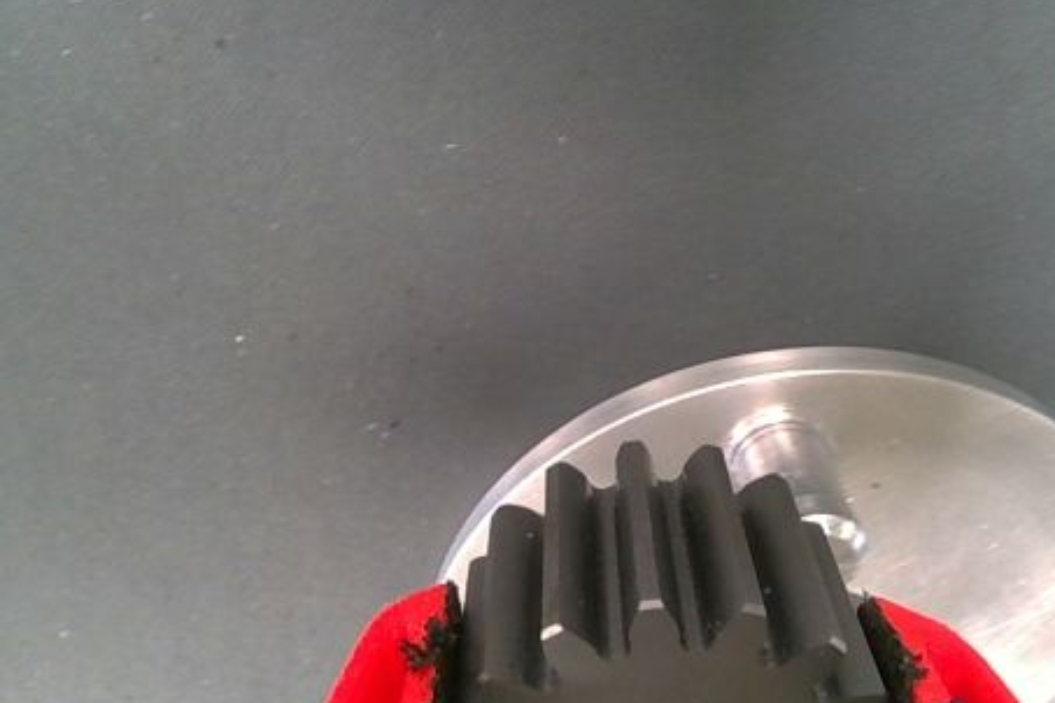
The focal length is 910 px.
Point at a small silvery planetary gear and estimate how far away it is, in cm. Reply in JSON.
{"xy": [669, 694], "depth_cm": 8.0}
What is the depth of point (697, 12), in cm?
11.5
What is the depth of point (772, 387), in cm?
13.7
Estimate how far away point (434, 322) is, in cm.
13.5
